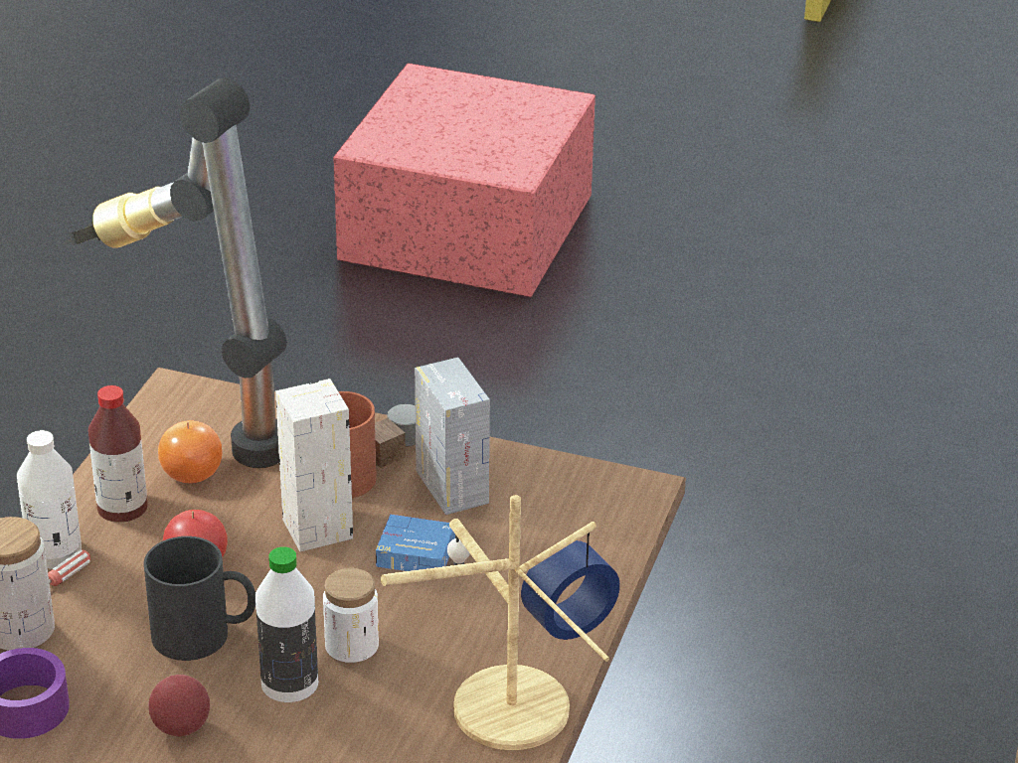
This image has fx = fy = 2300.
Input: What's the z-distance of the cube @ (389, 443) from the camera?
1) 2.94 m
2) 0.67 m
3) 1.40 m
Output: 1
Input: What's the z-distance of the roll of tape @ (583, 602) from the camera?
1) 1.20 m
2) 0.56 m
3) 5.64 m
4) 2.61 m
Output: 4
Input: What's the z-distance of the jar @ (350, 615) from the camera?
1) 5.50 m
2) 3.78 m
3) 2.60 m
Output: 3
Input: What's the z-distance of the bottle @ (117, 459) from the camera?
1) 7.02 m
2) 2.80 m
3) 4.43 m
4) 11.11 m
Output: 2
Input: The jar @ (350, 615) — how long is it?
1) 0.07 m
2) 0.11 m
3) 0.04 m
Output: 2
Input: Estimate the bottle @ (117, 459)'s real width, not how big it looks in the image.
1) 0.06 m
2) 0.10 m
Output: 1
